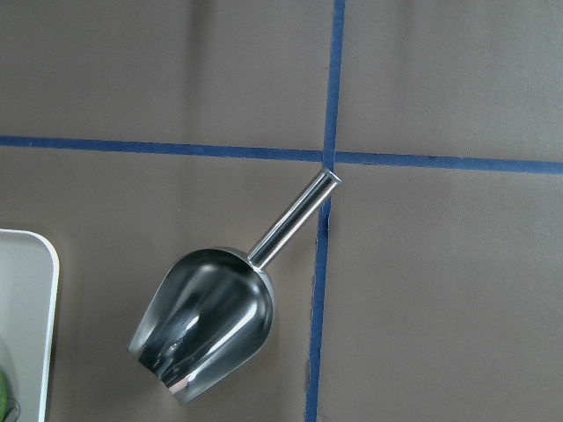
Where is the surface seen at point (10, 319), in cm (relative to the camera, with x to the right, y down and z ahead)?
(-25.8, 10.5, 38.5)

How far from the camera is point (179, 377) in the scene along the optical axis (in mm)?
345

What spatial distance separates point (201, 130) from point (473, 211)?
0.253 meters

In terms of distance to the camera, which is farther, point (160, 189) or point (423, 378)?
point (160, 189)

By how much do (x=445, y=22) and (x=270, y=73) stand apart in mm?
161

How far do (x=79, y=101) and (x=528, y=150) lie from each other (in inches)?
16.22

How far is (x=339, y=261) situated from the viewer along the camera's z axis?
359 millimetres

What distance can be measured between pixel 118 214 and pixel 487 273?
0.335 meters

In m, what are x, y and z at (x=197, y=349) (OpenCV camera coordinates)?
(-0.071, 0.116, 0.338)

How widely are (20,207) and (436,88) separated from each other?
405 millimetres

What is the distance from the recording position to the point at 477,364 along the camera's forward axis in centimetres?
34.3

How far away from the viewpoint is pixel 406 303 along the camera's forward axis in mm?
351

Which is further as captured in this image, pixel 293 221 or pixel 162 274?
pixel 162 274

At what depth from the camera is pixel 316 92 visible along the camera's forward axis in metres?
0.368

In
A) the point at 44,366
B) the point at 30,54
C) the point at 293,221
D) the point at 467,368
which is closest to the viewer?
the point at 293,221

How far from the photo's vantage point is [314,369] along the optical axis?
357 mm

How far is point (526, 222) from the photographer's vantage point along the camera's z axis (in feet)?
1.129

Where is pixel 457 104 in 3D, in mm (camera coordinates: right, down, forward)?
(153, -92, 354)

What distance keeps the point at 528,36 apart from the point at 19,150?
1.579ft

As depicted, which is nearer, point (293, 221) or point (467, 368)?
point (293, 221)

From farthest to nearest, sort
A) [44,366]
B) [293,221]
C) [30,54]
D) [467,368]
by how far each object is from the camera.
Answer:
[30,54], [44,366], [467,368], [293,221]

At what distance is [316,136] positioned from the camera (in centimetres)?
36.7

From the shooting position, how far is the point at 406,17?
0.363 m
